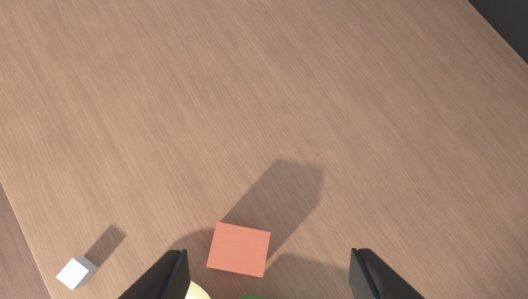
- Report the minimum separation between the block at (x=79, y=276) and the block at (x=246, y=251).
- 0.143 metres
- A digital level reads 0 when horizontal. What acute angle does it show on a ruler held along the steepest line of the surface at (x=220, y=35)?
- 0 deg
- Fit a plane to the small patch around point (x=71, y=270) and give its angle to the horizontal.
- 0 deg
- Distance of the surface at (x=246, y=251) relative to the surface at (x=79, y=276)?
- 0.203 metres
